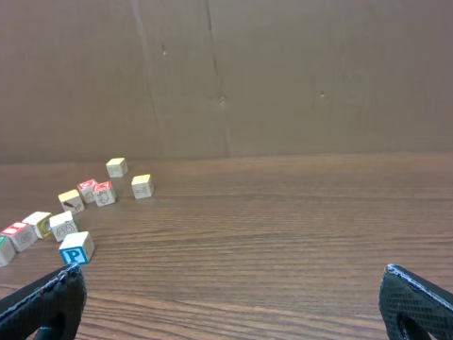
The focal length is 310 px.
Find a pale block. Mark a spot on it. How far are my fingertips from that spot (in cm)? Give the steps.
Where the fingertips would meet: at (229, 281), depth: about 9.5 cm
Pale block: at (20, 232), depth: about 43.5 cm
Ahead = object depth - fingertip depth = 43.5 - 9.5 = 34.0 cm
Right of the fingertips: about -30.1 cm
Down from the fingertips: about 5.7 cm
Total distance = sqrt(ahead^2 + right^2 + down^2) = sqrt(34.0^2 + (-30.1)^2 + 5.7^2) = 45.8 cm
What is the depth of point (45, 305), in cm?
7.5
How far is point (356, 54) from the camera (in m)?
0.516
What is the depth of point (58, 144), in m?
0.768
